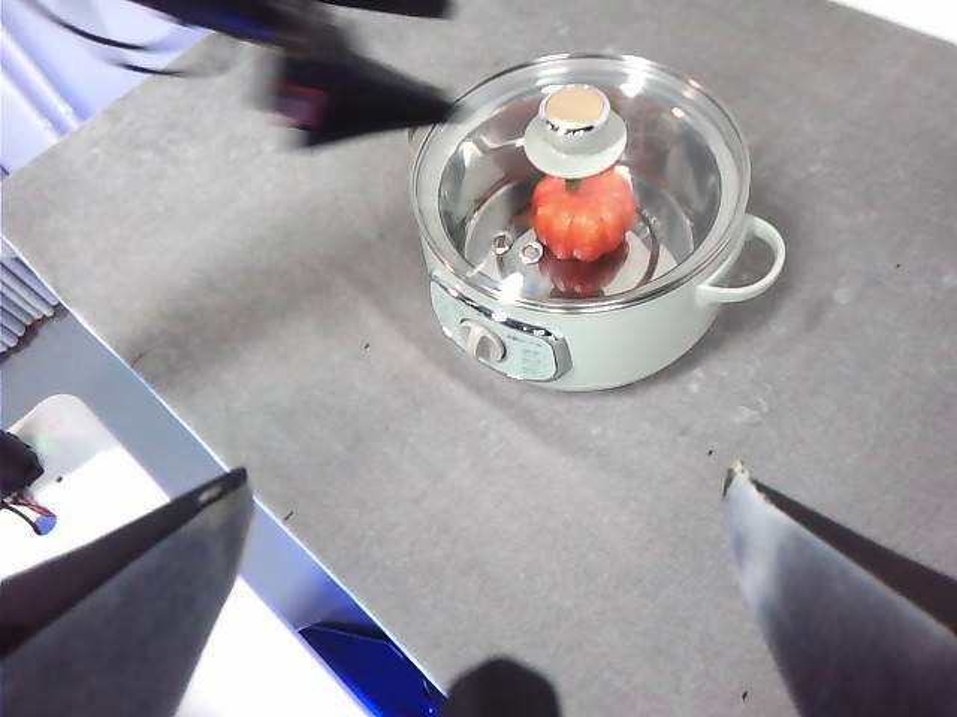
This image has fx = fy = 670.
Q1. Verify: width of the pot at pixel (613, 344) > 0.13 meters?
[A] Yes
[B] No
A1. [A] Yes

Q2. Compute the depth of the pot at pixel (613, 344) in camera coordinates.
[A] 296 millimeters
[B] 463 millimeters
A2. [B] 463 millimeters

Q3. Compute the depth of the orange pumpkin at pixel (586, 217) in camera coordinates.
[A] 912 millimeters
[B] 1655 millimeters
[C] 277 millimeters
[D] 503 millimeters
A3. [D] 503 millimeters

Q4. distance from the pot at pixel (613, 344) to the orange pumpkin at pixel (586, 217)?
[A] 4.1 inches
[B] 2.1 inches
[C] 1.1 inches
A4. [A] 4.1 inches

